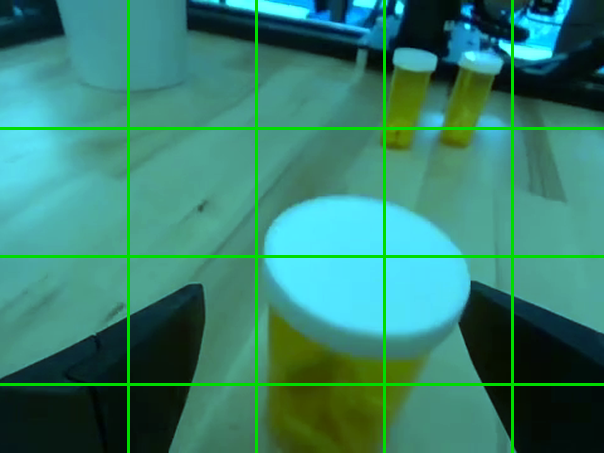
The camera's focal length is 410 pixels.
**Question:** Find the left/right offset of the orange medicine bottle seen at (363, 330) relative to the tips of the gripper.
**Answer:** right 0.1 inches

